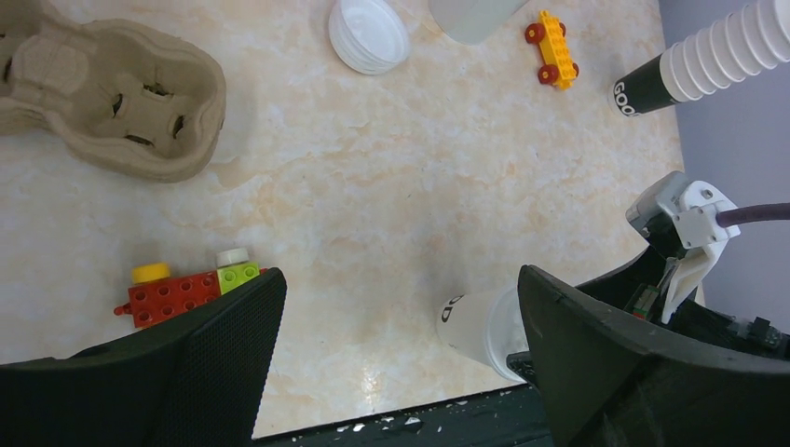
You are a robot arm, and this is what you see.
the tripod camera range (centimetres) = not in the image
